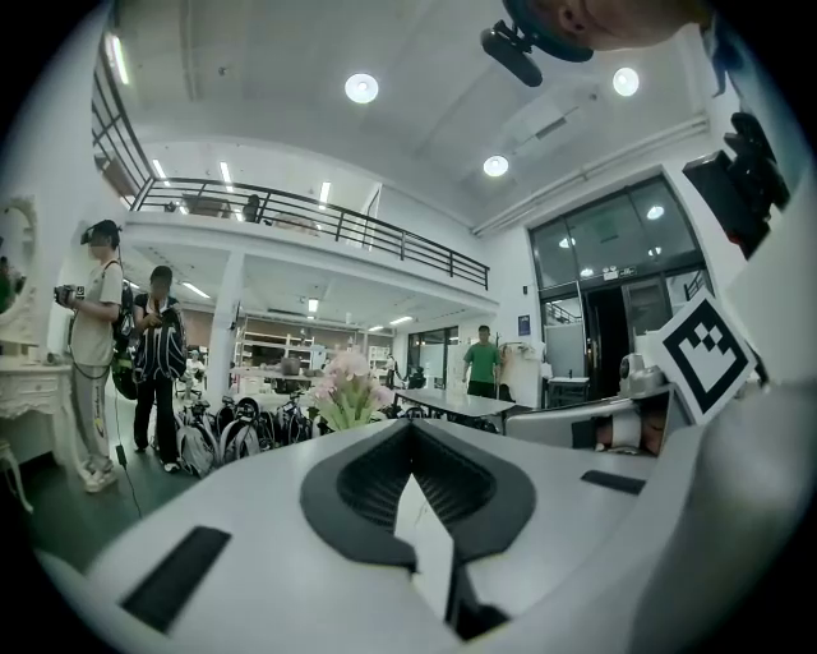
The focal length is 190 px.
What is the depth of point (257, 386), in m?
2.394
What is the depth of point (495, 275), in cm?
442.1
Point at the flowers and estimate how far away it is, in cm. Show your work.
Pixel: (347, 388)
Endpoints: (320, 417), (373, 376)
Size in pixels = sqrt((373 - 320)^2 + (417 - 376)^2) = 67 px
Real size: about 11.7 cm
Distance = focal length * real size / size in pixels = 190 * 11.7 / 67 = 33.2 cm
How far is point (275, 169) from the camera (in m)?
3.425
